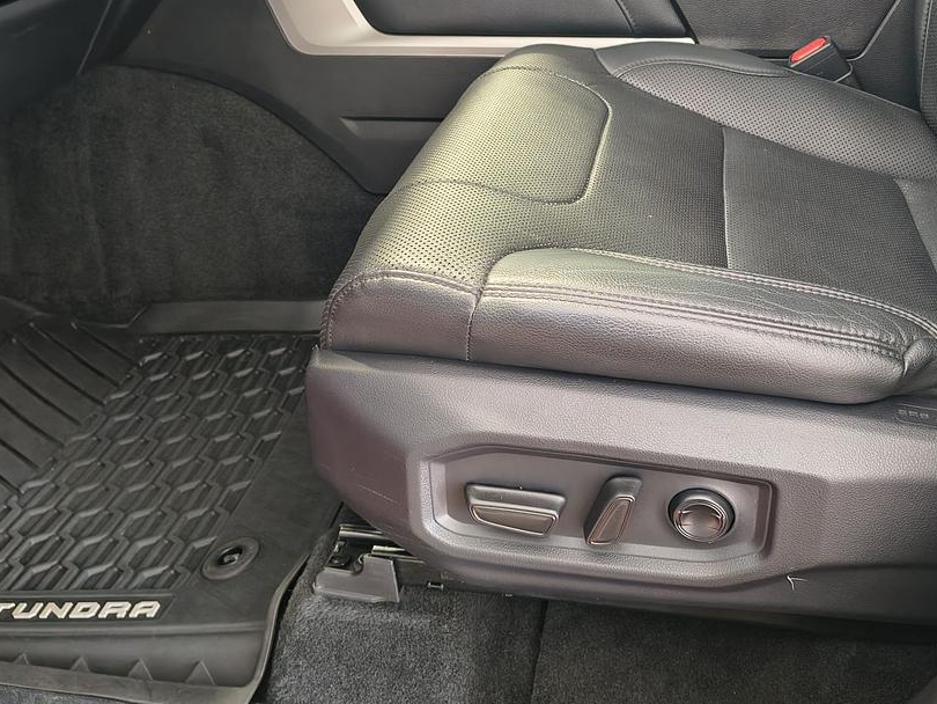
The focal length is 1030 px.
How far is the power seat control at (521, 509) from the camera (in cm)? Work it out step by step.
Opposite edges: (464, 493), (563, 508)
True size ≈ 7.6 cm
Size in the image = √((563 - 464)² + (508 - 493)²) = 100 px
Depth = focal length × true size / size in the image = 1030 × 7.6 / 100 = 78.3 cm
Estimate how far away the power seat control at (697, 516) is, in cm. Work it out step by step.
Opposite edges: (668, 516), (735, 516)
True size ≈ 5.0 cm
Size in the image = 735 - 668 = 67 px
Depth = focal length × true size / size in the image = 1030 × 5.0 / 67 = 76.9 cm
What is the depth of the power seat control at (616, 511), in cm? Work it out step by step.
Opposite edges: (628, 476), (597, 546)
True size ≈ 5.8 cm
Size in the image = √((628 - 597)² + (546 - 476)²) = 77 px
Depth = focal length × true size / size in the image = 1030 × 5.8 / 77 = 77.6 cm
